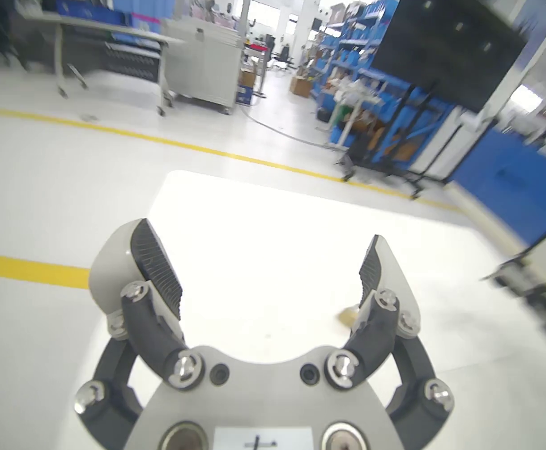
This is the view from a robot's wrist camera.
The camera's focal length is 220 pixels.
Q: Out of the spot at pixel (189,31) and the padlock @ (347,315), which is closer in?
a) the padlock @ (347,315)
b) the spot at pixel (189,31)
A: a) the padlock @ (347,315)
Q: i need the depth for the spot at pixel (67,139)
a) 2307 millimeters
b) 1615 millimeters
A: b) 1615 millimeters
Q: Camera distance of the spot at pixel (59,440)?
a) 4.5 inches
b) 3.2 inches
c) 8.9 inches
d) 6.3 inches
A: d) 6.3 inches
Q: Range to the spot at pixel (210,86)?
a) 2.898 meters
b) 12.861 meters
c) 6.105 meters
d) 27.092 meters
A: a) 2.898 meters
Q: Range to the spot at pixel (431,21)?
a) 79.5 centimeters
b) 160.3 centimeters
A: b) 160.3 centimeters
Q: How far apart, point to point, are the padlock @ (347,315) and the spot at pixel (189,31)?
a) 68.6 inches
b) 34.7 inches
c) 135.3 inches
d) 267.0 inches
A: c) 135.3 inches
